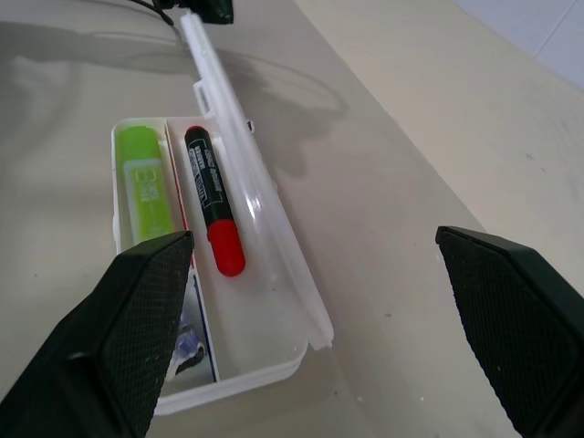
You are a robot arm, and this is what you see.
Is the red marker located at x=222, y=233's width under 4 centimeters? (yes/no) yes
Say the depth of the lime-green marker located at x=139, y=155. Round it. 24 centimeters
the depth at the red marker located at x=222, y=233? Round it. 21 centimeters
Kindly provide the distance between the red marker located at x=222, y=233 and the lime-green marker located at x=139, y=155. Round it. 8 centimeters
